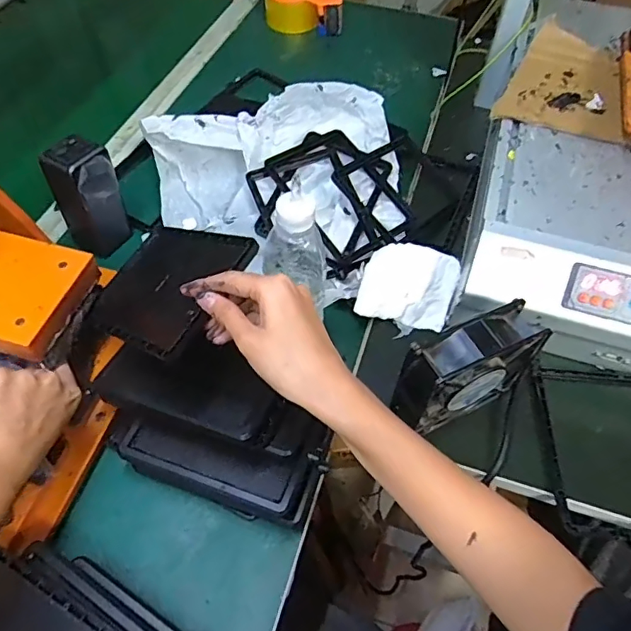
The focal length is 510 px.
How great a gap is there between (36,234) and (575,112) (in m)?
0.608

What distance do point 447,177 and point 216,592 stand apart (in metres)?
0.556

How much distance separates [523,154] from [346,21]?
0.572 m

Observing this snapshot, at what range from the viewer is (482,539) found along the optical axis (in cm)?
33.0

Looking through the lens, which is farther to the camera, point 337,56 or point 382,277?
point 337,56

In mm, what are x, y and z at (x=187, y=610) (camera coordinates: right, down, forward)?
(-104, 241, 417)

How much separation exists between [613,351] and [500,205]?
0.604ft

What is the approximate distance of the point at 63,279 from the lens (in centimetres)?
44.4

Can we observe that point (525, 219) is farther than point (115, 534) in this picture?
Yes

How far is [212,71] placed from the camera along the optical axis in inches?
34.07

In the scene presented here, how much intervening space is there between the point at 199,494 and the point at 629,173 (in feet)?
1.783

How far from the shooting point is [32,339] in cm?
41.0

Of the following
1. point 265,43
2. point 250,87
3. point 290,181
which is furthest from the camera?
point 265,43

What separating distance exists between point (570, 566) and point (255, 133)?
0.540 m

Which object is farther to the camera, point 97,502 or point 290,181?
point 290,181

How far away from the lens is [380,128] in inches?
25.97

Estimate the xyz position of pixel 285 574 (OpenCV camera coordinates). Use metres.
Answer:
(-0.025, 0.218, 0.429)

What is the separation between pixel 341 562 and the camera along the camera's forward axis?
105.8 centimetres

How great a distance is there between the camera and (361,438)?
331 mm

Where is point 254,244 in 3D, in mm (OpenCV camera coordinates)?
(-49, -57, 408)

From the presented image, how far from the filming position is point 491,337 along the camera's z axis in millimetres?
419

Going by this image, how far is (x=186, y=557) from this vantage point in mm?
443

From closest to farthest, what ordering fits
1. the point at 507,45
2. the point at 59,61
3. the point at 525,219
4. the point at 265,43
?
the point at 525,219 → the point at 507,45 → the point at 265,43 → the point at 59,61
